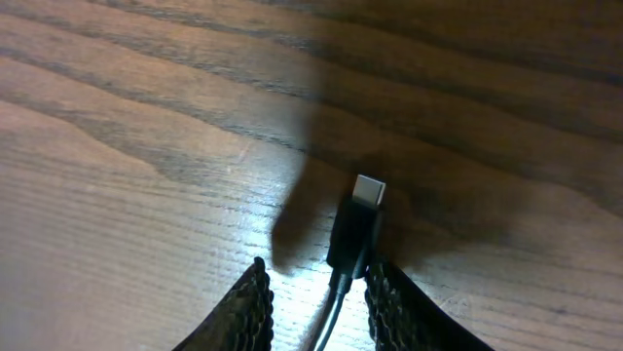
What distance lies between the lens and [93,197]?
4.42 inches

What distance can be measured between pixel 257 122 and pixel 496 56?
62 millimetres

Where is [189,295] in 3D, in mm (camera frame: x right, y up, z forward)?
(-45, -46, 119)

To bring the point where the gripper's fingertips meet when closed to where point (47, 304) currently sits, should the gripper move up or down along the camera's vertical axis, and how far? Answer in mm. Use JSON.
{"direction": "down", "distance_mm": 23}

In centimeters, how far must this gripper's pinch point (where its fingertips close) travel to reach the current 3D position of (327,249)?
1.4

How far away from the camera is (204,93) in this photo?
9.1 centimetres

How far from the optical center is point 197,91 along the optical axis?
9.1 centimetres

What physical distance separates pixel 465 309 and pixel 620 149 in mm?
58

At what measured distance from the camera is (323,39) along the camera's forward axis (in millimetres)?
80

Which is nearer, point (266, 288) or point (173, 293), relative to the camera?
point (266, 288)

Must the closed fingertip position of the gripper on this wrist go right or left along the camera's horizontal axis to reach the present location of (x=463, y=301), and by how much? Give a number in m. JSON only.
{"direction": "right", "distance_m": 0.048}

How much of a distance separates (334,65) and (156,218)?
3.11 inches

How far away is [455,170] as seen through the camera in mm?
83

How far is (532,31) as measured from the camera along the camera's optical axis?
70 mm

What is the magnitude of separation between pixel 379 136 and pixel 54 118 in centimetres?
10.6

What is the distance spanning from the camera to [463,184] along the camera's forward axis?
0.276 feet

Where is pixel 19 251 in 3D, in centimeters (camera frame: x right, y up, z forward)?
(-12.0, -3.2, 13.0)

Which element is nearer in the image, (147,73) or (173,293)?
(147,73)

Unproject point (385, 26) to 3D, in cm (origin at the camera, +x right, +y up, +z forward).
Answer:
(1.9, 3.5, 7.6)

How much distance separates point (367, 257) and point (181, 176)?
0.06 m

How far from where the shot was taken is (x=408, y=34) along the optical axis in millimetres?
75

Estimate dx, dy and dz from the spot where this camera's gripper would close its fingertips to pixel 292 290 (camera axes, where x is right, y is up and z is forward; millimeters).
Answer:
(-5, -5, 13)

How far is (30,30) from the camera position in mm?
95

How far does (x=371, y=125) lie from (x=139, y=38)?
7.0cm

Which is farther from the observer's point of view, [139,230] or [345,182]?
[139,230]
